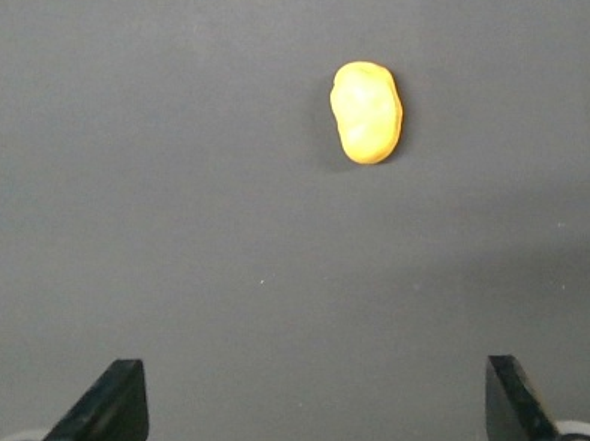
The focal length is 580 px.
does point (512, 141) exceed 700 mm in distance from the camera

no

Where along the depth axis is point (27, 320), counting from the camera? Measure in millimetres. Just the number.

678

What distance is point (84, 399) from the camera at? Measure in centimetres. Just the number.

13.7

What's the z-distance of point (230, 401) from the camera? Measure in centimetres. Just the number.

66.4

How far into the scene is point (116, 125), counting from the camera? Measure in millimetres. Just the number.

603

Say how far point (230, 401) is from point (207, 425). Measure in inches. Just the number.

1.6

